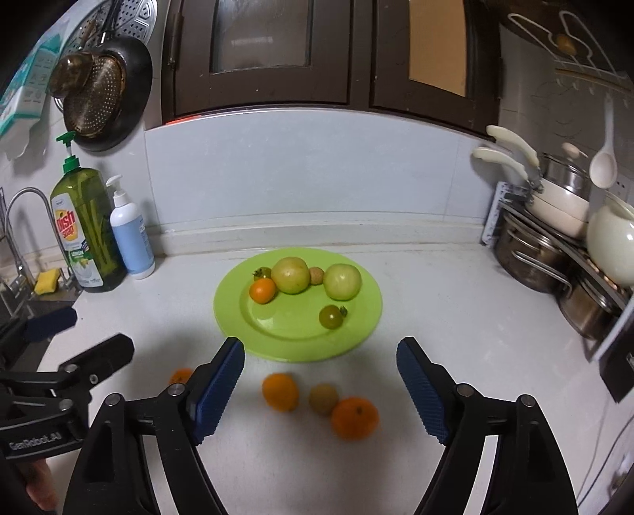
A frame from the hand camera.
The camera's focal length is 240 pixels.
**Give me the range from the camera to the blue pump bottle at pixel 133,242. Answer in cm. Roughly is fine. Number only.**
31

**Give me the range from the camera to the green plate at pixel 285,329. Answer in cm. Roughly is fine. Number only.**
28

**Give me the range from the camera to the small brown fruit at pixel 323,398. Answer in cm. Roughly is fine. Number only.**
20

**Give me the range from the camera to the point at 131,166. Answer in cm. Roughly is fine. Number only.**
32

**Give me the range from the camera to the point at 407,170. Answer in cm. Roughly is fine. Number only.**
41

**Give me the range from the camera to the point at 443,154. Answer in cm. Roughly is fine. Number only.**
40

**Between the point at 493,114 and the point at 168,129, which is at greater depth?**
point at 493,114

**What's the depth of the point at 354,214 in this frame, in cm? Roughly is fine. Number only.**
45

